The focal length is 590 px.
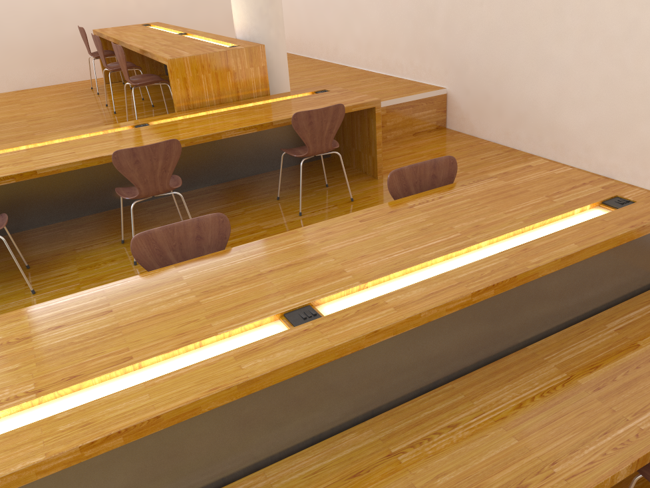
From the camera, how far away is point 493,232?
2.19 meters

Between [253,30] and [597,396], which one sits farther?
[253,30]

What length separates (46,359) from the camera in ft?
5.45

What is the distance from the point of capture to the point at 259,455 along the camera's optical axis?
65.2 inches

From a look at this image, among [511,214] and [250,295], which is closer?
[250,295]

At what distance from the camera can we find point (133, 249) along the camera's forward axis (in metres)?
2.18

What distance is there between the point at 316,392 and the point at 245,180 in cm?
321

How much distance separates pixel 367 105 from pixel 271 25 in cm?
131

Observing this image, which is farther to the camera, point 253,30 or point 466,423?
point 253,30

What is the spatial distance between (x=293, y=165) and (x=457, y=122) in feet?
5.44

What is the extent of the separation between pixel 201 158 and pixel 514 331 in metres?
3.10

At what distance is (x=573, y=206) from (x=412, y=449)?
1.23 metres

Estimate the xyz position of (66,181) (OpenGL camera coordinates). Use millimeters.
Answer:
(-1800, 436, -4097)

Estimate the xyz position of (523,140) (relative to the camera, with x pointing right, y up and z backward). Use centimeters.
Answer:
(162, 84, -482)

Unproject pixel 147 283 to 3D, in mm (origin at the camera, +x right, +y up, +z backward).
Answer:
(-608, -137, -2017)

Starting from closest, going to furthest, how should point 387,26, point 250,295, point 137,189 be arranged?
point 250,295 < point 137,189 < point 387,26

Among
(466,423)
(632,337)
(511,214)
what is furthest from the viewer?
(511,214)

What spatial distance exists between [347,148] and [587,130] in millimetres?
1789

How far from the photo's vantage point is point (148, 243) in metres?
2.21

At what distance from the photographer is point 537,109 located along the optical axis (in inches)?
182

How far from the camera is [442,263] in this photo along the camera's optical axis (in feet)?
6.73

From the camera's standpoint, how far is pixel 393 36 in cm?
598

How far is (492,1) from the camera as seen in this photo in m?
4.72
